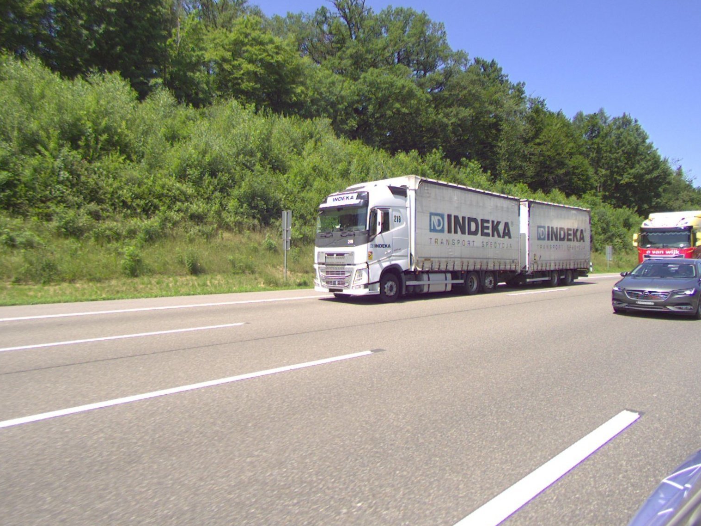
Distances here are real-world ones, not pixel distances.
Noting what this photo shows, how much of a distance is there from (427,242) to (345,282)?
128 inches

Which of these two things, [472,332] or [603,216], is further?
[603,216]

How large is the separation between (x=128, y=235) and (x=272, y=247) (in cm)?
747

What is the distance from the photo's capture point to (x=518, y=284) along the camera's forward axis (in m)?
24.7

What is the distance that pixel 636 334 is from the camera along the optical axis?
9.13 metres

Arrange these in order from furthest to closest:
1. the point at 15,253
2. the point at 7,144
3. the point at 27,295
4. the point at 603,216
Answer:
the point at 603,216 > the point at 7,144 > the point at 15,253 > the point at 27,295

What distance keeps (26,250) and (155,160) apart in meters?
9.65

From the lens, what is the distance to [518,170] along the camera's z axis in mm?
75034

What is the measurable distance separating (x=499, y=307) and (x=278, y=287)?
9.21 meters

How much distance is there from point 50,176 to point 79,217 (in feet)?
7.41

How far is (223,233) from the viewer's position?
23.5 metres

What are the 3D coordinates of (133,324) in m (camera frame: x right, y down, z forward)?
(-4.58, 1.25, 9.33)

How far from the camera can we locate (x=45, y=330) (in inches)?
331

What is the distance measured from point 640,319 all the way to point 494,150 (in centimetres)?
7525

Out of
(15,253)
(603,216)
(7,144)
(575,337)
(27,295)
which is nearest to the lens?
(575,337)

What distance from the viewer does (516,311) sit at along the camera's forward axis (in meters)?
12.7

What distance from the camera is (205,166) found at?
25156mm

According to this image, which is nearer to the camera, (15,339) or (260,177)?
(15,339)

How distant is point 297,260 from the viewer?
24216mm

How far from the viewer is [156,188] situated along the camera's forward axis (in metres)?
22.2

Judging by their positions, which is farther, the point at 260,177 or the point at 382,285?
the point at 260,177

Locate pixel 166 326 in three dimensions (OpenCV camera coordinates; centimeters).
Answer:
(-381, 127, 921)

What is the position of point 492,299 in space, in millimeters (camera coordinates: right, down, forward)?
(4745, 1180, 16004)
